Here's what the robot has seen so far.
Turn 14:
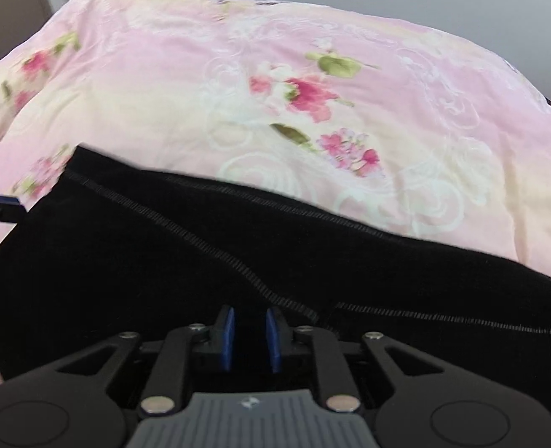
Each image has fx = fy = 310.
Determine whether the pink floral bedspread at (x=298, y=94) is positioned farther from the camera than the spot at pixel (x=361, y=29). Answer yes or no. No.
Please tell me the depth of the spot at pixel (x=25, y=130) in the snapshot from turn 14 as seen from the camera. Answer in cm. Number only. 36.2
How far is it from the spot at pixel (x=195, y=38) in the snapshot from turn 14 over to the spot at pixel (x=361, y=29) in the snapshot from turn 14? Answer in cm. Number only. 28.9
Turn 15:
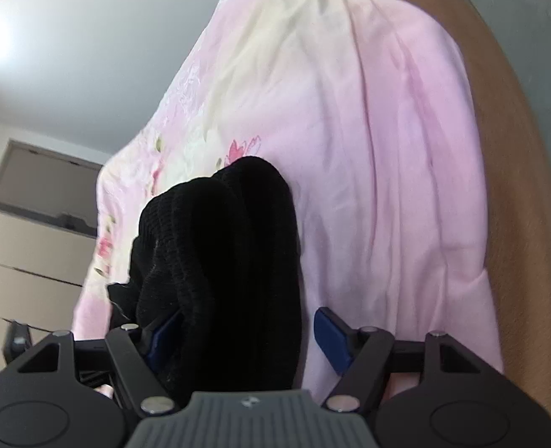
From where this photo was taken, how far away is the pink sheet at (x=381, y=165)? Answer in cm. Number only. 16.0
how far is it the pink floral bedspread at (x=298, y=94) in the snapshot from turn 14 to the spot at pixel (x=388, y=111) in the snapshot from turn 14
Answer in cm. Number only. 10.8
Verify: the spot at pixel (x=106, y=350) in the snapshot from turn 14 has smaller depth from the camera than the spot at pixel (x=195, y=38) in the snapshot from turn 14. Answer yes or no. Yes.
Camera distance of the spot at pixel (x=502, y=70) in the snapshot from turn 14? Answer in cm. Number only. 40.7
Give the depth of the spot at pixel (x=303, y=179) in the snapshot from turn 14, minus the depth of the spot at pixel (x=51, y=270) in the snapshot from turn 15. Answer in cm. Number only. -196.8
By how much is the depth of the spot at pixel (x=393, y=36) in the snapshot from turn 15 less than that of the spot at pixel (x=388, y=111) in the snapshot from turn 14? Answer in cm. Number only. 16.7
